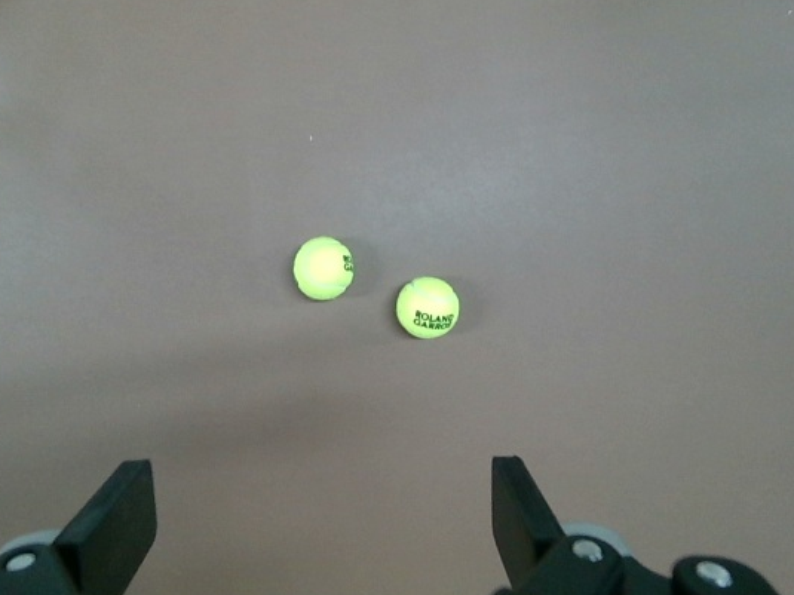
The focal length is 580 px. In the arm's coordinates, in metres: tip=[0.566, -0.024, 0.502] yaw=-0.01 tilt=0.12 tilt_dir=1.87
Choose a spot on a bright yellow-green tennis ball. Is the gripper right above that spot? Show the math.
Bright yellow-green tennis ball: at (322, 267)
Going straight down, the gripper lands at: (364, 311)
Error right in the image ≈ -0.042 m
Error up in the image ≈ 0.051 m
Image right, in the arm's axes = (cos(yaw), sin(yaw)) = (cos(-0.01), sin(-0.01)) = (1.000, -0.010)
Image up, in the arm's axes = (-sin(yaw), cos(yaw)) = (0.010, 1.000)
Move = error right * image right + error up * image up = -0.042 * (1.000, -0.010) + 0.051 * (0.010, 1.000) = (-0.041, 0.051) m
New position = tip + move = (0.566, -0.024) + (-0.041, 0.051) = (0.525, 0.027) m
Distance to move = sqrt((-0.041)^2 + 0.051^2) = 0.065 m
Lined up (within 0.02 m)? 0.065 >= 0.02, so no
